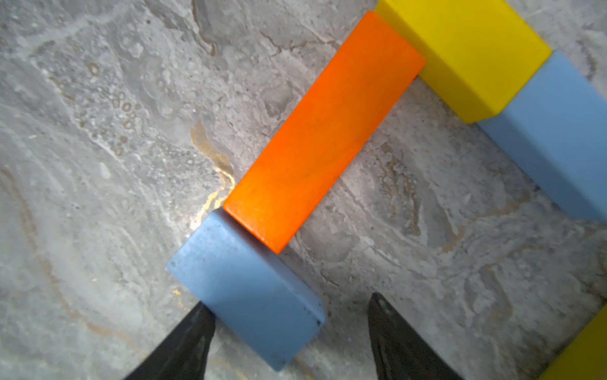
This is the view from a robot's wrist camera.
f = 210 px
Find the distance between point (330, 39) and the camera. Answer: 9.2 centimetres.
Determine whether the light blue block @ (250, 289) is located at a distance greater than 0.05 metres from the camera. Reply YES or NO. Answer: YES.
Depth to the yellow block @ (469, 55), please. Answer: 7.8 centimetres.
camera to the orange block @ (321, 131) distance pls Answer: 8.0 centimetres.
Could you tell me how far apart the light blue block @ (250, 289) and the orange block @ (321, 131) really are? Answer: 6.3 centimetres.
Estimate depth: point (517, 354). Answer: 9.8 centimetres.
